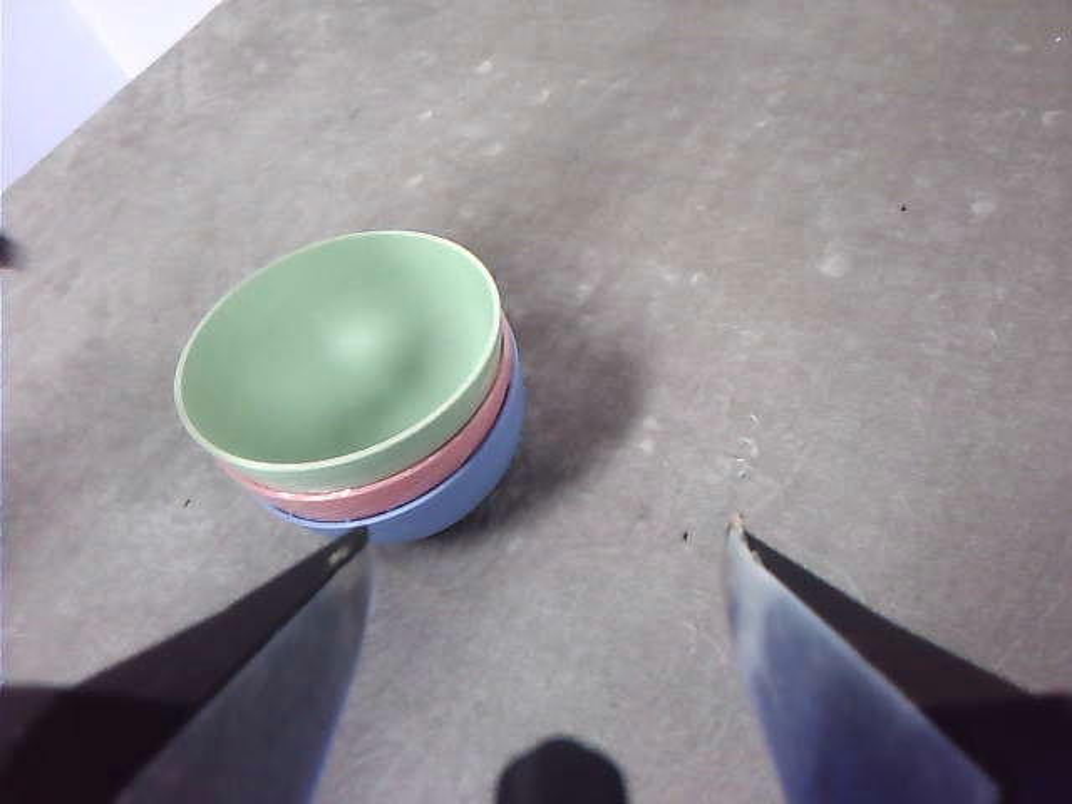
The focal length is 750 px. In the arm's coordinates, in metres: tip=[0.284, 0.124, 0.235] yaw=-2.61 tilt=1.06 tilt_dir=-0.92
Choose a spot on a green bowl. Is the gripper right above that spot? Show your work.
Green bowl: pixel (342, 349)
Going straight down, the gripper lands: below the image
Gap right in the image ≈ -0.155 m
Gap up in the image ≈ 0.228 m
Image right, in the arm's axes = (cos(yaw), sin(yaw)) = (cos(-2.61), sin(-2.61)) = (-0.862, -0.507)
Image up, in the arm's axes = (-sin(yaw), cos(yaw)) = (0.507, -0.862)
Move = gap right * image right + gap up * image up = -0.155 * (-0.862, -0.507) + 0.228 * (0.507, -0.862) = (0.249, -0.118) m
Goal = tip + move = (0.284, 0.124) + (0.249, -0.118) = (0.533, 0.006) m
Distance to move = sqrt(0.249^2 + (-0.118)^2) = 0.276 m
Lined up (within 0.02 m)? 0.276 >= 0.02, so no
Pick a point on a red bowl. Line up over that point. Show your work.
Red bowl: pixel (441, 468)
Going straight down, the gripper lands: below the image
Gap right in the image ≈ -0.078 m
Gap up in the image ≈ 0.120 m
Image right, in the arm's axes = (cos(yaw), sin(yaw)) = (cos(-2.61), sin(-2.61)) = (-0.862, -0.507)
Image up, in the arm's axes = (-sin(yaw), cos(yaw)) = (0.507, -0.862)
Move = gap right * image right + gap up * image up = -0.078 * (-0.862, -0.507) + 0.120 * (0.507, -0.862) = (0.128, -0.064) m
Goal = tip + move = (0.284, 0.124) + (0.128, -0.064) = (0.412, 0.060) m
Distance to move = sqrt(0.128^2 + (-0.064)^2) = 0.143 m
Lined up already (within 0.02 m)? 0.143 >= 0.02, so no
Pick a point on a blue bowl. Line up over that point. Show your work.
Blue bowl: pixel (486, 479)
Going straight down, the gripper lands: below the image
Gap right in the image ≈ -0.068 m
Gap up in the image ≈ 0.135 m
Image right, in the arm's axes = (cos(yaw), sin(yaw)) = (cos(-2.61), sin(-2.61)) = (-0.862, -0.507)
Image up, in the arm's axes = (-sin(yaw), cos(yaw)) = (0.507, -0.862)
Move = gap right * image right + gap up * image up = -0.068 * (-0.862, -0.507) + 0.135 * (0.507, -0.862) = (0.127, -0.082) m
Goal = tip + move = (0.284, 0.124) + (0.127, -0.082) = (0.411, 0.042) m
Distance to move = sqrt(0.127^2 + (-0.082)^2) = 0.151 m
Lined up already (within 0.02 m)? 0.151 >= 0.02, so no
